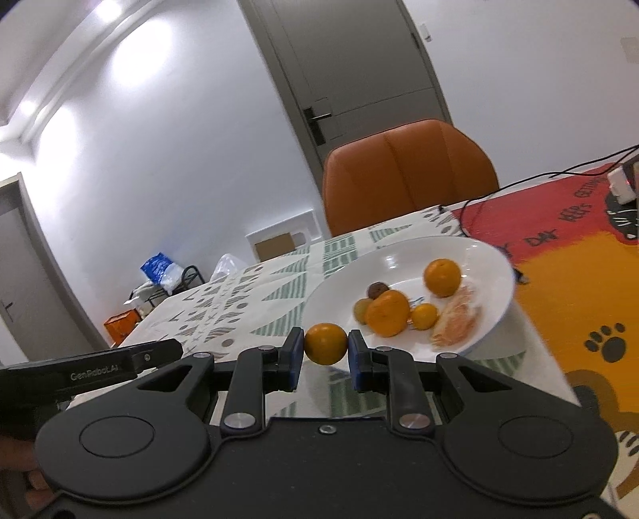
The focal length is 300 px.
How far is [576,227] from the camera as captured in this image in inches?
11.47

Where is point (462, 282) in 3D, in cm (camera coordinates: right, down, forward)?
(13.3, 1.9, 27.5)

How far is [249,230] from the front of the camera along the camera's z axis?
1.830 meters

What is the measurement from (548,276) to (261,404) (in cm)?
30.7

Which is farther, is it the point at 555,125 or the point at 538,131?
the point at 538,131

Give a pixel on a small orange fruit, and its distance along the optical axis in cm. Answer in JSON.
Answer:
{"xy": [326, 343], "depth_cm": 12.5}

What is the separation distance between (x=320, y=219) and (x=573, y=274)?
5.212ft

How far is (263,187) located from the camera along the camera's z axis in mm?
1716

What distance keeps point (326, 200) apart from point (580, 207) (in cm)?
56.2

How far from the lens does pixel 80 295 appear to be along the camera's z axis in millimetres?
2030

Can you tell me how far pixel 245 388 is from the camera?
69mm

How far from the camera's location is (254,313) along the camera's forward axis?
0.408m

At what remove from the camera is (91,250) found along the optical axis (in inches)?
76.75

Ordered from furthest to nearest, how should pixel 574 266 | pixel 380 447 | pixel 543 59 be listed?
pixel 543 59 → pixel 574 266 → pixel 380 447

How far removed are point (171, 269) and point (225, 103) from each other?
3.774 feet

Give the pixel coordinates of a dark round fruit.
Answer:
[376, 288]

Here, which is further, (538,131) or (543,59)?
(538,131)

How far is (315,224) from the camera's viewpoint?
1.765m

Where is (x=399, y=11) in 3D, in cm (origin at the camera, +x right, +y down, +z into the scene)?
(40.8, -145.2, 121.9)
